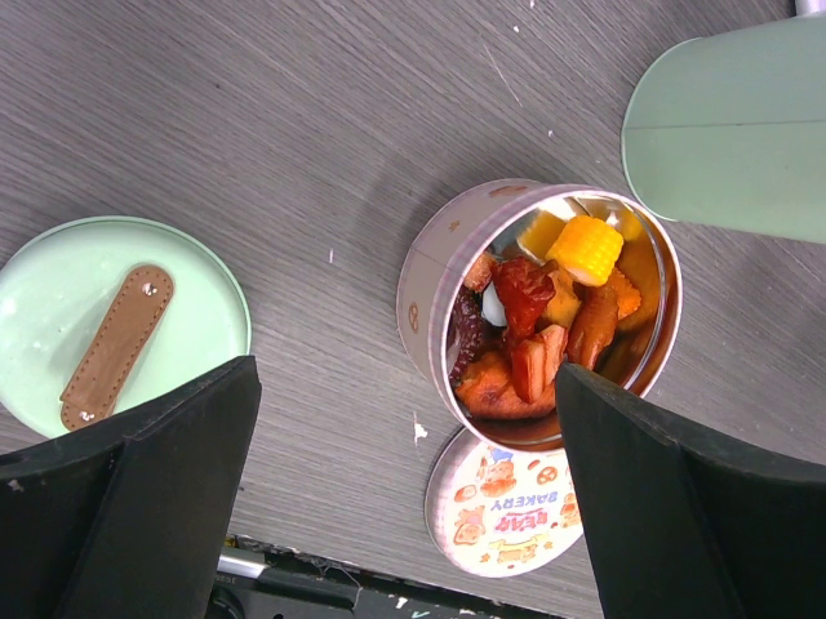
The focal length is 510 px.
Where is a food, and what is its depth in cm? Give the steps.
Location: (586, 250)
Endpoints: (571, 274), (607, 223)
Size in pixels = √((607 − 571)² + (274 − 223)²) = 62 px
True size ≈ 3.2 cm
Depth = focal length × true size / size in pixels = 510 × 3.2 / 62 = 26.3 cm
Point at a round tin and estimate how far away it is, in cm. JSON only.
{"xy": [500, 506], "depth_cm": 32.7}
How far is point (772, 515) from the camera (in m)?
0.06
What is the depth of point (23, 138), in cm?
20.4
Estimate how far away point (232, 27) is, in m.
0.22
